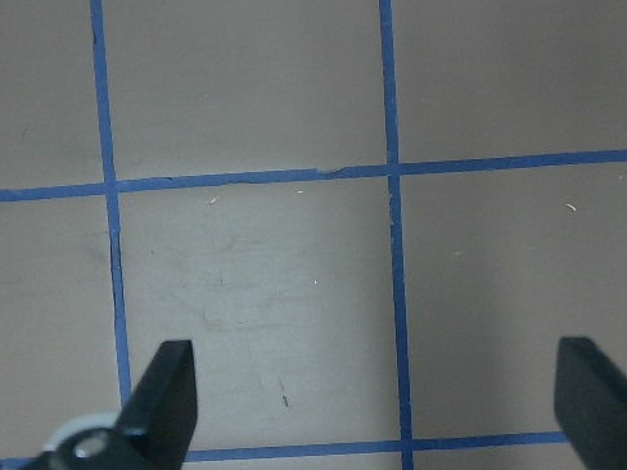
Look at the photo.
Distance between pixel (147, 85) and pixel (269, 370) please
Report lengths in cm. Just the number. 26.1
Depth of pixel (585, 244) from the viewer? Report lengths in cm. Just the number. 49.6
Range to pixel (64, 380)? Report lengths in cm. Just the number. 52.9
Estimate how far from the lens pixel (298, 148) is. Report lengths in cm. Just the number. 49.9
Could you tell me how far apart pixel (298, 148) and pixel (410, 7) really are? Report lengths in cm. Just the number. 14.8
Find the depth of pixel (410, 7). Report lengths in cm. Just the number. 48.3
